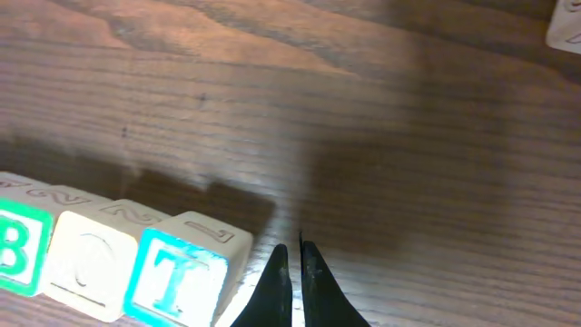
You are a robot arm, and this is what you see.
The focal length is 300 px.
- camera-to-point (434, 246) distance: 11 cm
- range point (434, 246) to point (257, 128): 8 cm
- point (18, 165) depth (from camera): 13 cm
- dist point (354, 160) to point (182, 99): 7 cm
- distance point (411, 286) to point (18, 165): 18 cm
